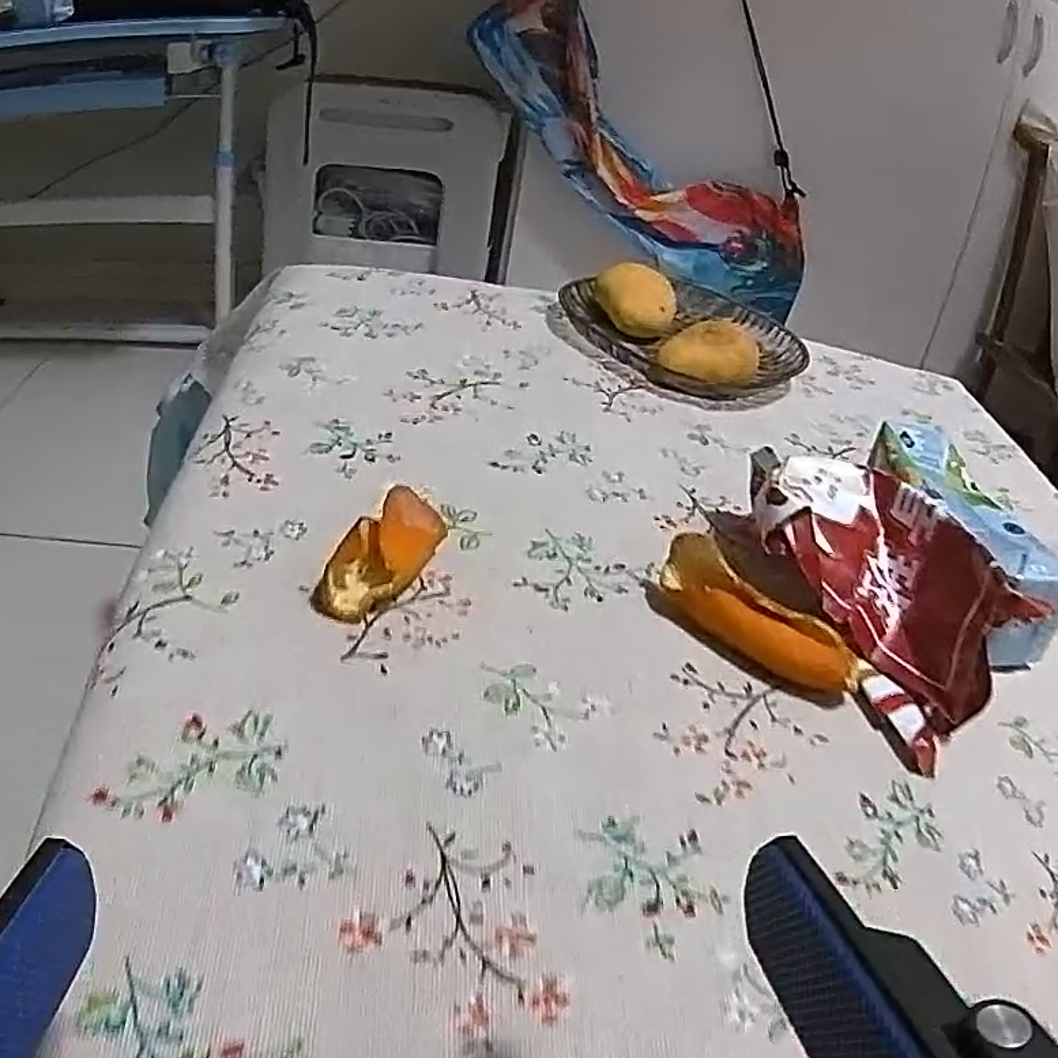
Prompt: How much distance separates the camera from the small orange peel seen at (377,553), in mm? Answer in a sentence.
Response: In camera coordinates, the small orange peel seen at (377,553) has a depth of 262 mm.

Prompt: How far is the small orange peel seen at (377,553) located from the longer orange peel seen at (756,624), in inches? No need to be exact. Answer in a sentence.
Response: The distance of the small orange peel seen at (377,553) from the longer orange peel seen at (756,624) is about 5 in.

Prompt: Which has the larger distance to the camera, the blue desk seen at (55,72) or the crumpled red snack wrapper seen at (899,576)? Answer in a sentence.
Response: Comparing the blue desk seen at (55,72) with the crumpled red snack wrapper seen at (899,576), the object at greater depth is the blue desk.

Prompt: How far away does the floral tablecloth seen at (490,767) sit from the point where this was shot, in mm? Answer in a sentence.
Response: The range from the camera to the floral tablecloth seen at (490,767) is 224 mm.

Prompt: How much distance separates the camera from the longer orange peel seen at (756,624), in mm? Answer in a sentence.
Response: In this image, the depth of the longer orange peel seen at (756,624) is roughly 262 mm.

